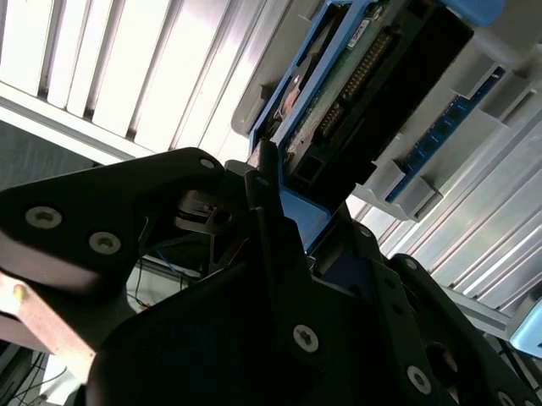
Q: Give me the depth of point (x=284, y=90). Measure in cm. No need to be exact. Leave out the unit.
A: 23
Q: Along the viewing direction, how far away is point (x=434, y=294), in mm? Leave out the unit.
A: 110
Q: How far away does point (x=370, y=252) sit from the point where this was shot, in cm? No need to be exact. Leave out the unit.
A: 12
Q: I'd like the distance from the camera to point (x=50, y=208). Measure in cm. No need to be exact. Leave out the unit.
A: 7
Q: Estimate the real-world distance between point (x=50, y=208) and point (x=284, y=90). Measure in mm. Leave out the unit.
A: 181
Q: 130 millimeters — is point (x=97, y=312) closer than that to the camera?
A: yes
